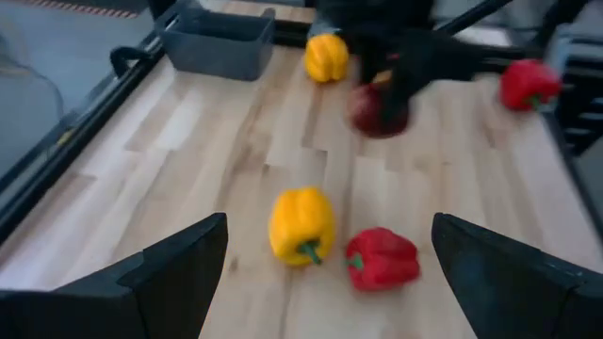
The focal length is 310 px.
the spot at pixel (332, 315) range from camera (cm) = 32.6
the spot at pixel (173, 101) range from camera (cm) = 53.0
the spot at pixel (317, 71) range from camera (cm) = 55.1
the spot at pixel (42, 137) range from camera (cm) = 158.2
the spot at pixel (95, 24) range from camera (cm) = 231.3
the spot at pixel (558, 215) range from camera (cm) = 41.2
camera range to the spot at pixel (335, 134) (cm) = 49.3
